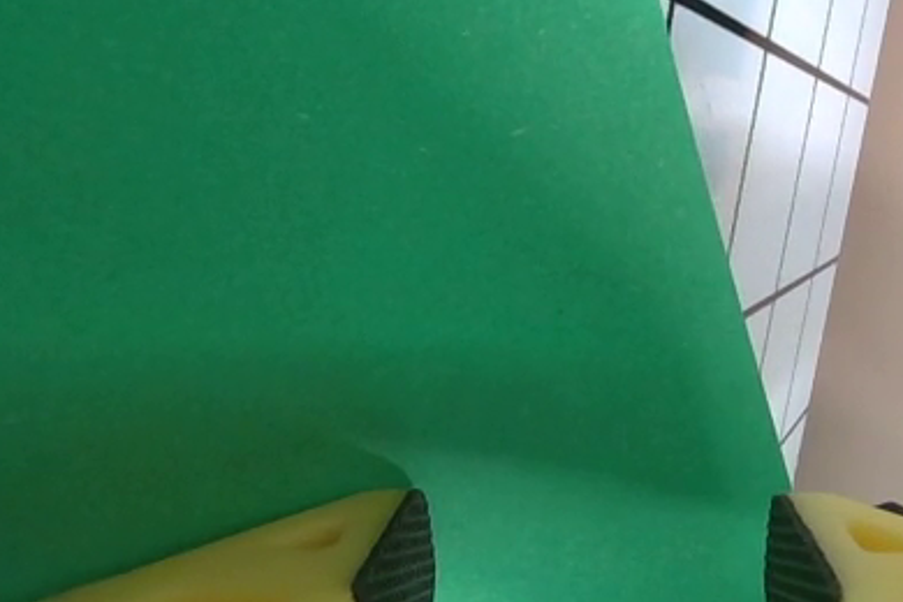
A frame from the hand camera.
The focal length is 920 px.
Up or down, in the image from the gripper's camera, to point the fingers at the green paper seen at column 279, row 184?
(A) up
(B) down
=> (A)
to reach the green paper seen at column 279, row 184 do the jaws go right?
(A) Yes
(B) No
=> (B)
